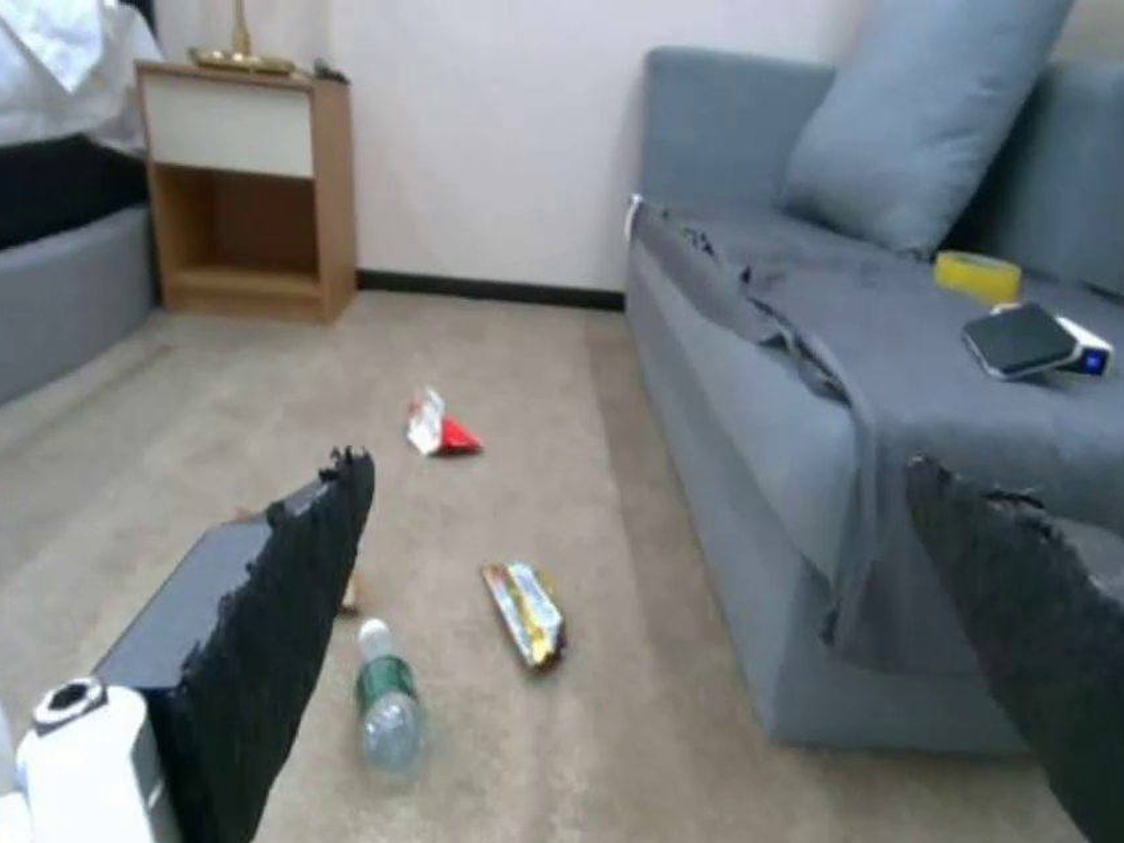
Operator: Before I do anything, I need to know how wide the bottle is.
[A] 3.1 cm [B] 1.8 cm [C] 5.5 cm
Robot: C
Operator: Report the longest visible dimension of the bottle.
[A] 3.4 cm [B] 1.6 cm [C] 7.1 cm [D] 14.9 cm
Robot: D
